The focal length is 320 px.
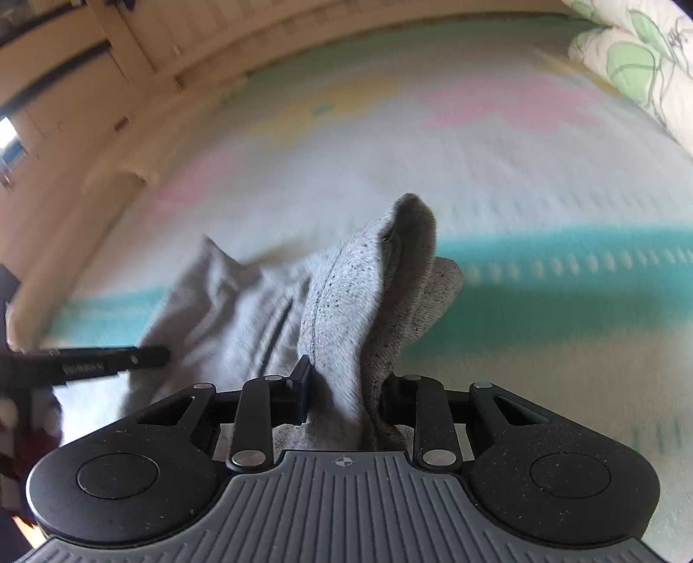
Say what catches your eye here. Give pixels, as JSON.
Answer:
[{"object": "pants", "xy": [347, 295]}]

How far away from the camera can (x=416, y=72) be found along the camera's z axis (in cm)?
63.0

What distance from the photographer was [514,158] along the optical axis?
1.168 ft

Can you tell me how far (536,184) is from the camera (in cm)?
32.0

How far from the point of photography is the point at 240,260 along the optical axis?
1.354 feet

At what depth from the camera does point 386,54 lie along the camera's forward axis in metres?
0.78

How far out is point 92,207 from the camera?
67.9 cm

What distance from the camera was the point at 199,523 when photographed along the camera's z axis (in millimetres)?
40

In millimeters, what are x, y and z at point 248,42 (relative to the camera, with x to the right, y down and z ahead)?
(-375, -1016, 984)

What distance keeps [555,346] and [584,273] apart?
0.281ft

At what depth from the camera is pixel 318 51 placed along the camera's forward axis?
1.00 meters

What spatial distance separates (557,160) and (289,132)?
0.52 m

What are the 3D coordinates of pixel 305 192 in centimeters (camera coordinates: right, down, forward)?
(-5.4, -15.0, 46.5)

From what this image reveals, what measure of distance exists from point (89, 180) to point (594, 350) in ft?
4.19

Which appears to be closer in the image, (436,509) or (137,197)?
(436,509)

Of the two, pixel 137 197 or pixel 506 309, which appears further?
pixel 137 197

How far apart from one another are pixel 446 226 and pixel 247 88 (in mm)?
1117

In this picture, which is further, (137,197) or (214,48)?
(214,48)
